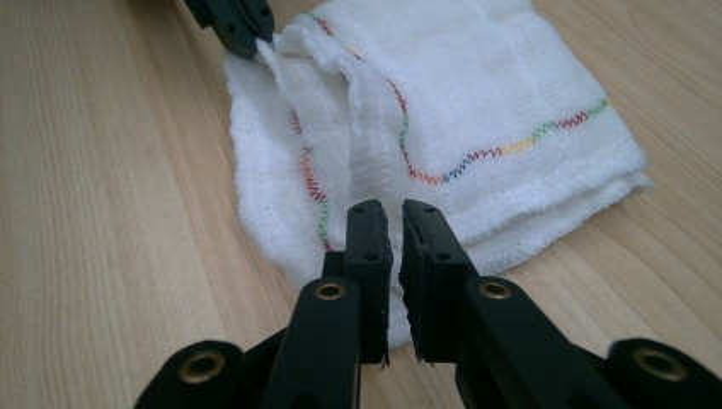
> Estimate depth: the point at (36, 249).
It's roughly 13.8 centimeters from the lens.
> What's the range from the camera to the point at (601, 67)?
Close to 19.8 centimeters.
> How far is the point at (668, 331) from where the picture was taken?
Estimated at 13.1 centimeters.
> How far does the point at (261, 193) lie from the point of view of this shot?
It's about 14.1 centimeters away.
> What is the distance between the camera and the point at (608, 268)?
Its depth is about 14.2 centimeters.
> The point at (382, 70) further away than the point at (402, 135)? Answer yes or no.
yes
